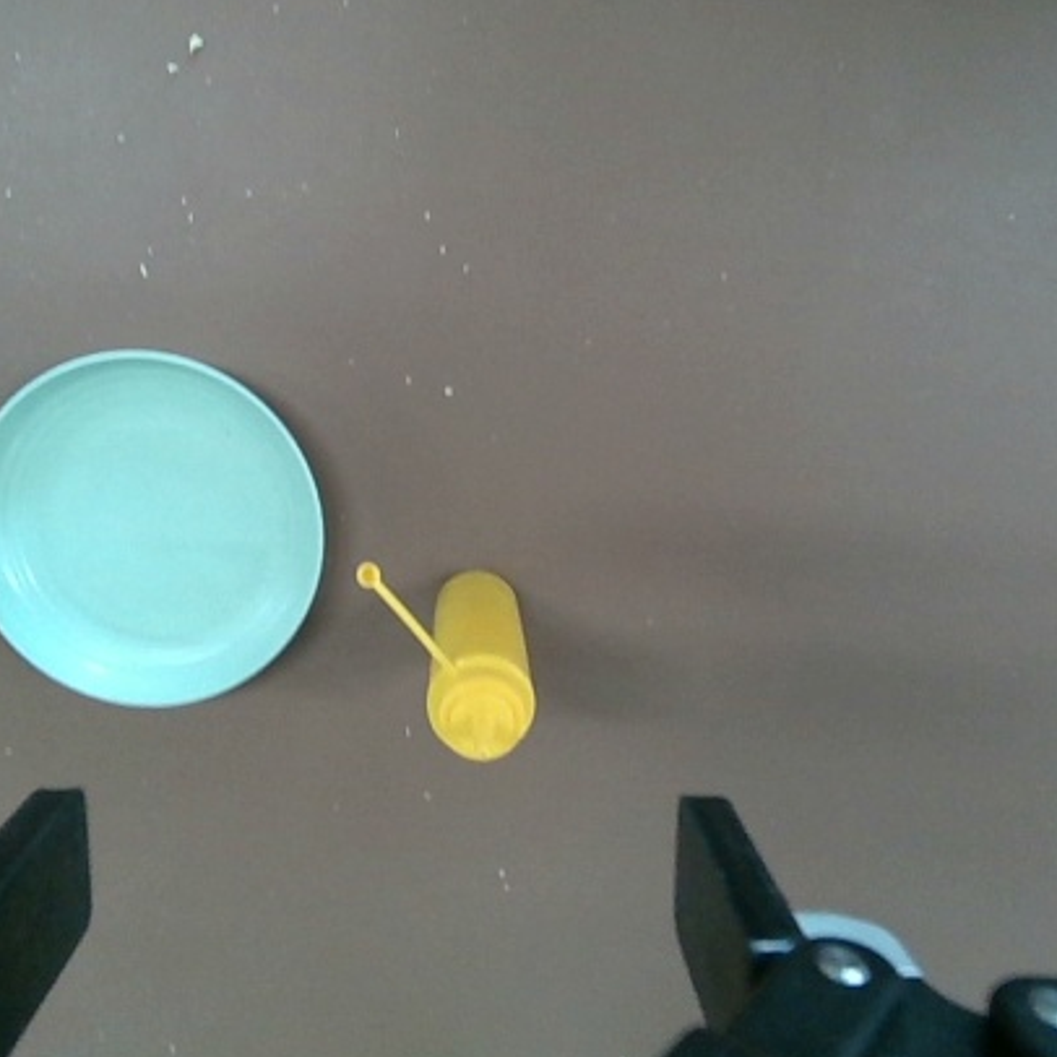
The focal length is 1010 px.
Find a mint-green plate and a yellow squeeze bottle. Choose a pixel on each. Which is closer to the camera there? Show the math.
Mint-green plate: at (144, 532), depth ~ 57.2 cm
Yellow squeeze bottle: at (480, 701), depth ~ 43.1 cm
Depths: 43.1 < 57.2
Closer to the camera: yellow squeeze bottle
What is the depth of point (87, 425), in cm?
55.9
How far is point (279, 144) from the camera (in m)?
0.541
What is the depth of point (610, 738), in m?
0.595
